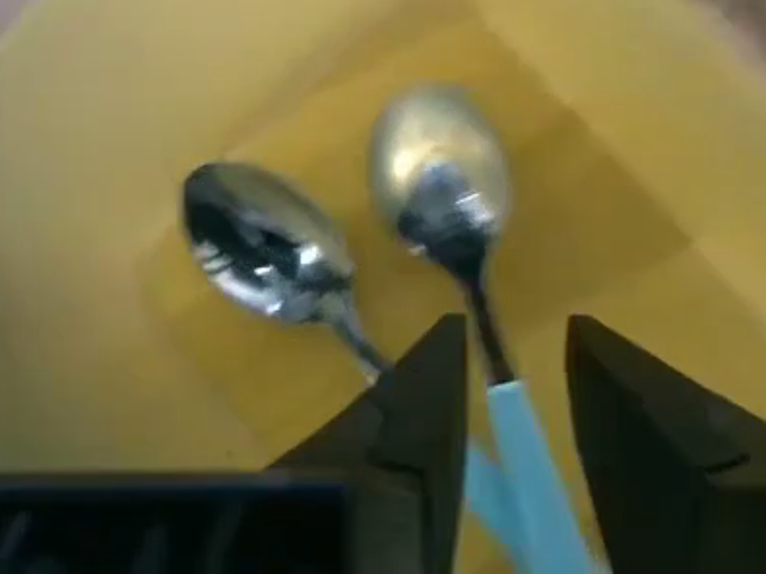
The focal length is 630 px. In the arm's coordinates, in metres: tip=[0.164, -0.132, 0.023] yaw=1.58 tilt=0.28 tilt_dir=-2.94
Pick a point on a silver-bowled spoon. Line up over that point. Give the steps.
Silver-bowled spoon: pixel (454, 208)
Going straight down, the gripper lands at: (514, 300)
Offset right in the picture ~ -0.013 m
Offset up in the picture ~ 0.022 m
Picture right, in the arm's axes = (cos(yaw), sin(yaw)) = (cos(1.58), sin(1.58)) = (-0.009, 1.000)
Picture up, in the arm's axes = (-sin(yaw), cos(yaw)) = (-1.000, -0.009)
Move = offset right * picture right + offset up * picture up = -0.013 * (-0.009, 1.000) + 0.022 * (-1.000, -0.009) = (-0.022, -0.013) m
New position = tip + move = (0.164, -0.132) + (-0.022, -0.013) = (0.142, -0.145) m
Distance to move = sqrt((-0.022)**2 + (-0.013)**2) = 0.026 m
Lined up to begin with (within 0.02 m)? 0.026 >= 0.02, so no
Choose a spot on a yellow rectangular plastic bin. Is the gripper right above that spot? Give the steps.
Yellow rectangular plastic bin: pixel (66, 245)
Going straight down, the gripper lands at: (514, 300)
Offset right in the picture ~ -0.109 m
Offset up in the picture ~ 0.013 m
Picture right, in the arm's axes = (cos(yaw), sin(yaw)) = (cos(1.58), sin(1.58)) = (-0.009, 1.000)
Picture up, in the arm's axes = (-sin(yaw), cos(yaw)) = (-1.000, -0.009)
Move = offset right * picture right + offset up * picture up = -0.109 * (-0.009, 1.000) + 0.013 * (-1.000, -0.009) = (-0.012, -0.109) m
New position = tip + move = (0.164, -0.132) + (-0.012, -0.109) = (0.152, -0.241) m
Distance to move = sqrt((-0.012)**2 + (-0.109)**2) = 0.110 m
Lined up (within 0.02 m)? 0.110 >= 0.02, so no
